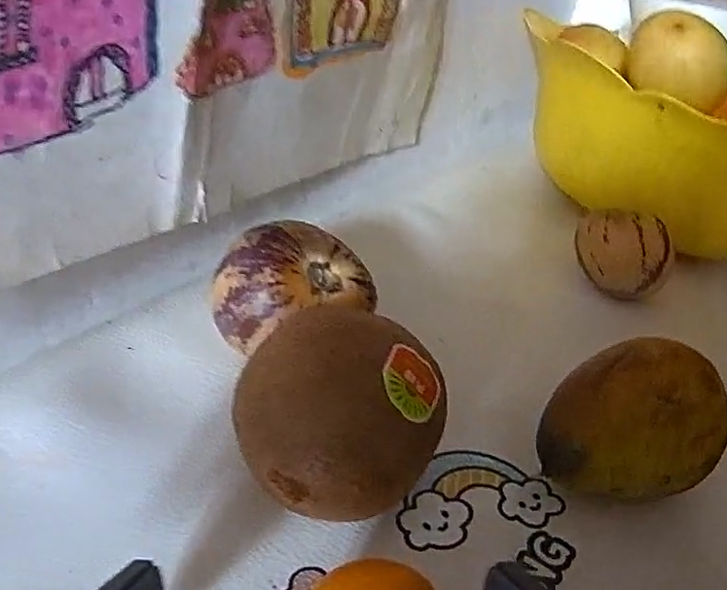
- Depth of pixel column 366, row 52 from the viewer?
- 30.9 cm
- What is the depth value of the yellow bowl?
- 35.5 cm
- Need depth of pixel column 505, row 386 from the camera.
- 26.6 cm
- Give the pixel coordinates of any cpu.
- Can't see any cpu
- Point to a brown pear, then give the depth in cm.
- column 636, row 419, 20.0 cm
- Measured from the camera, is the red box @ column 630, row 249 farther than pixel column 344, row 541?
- Not in the image
- Does pixel column 40, row 3 appear closer to the camera than the purple-striped fruit @ column 293, row 286 in this picture?
- Yes
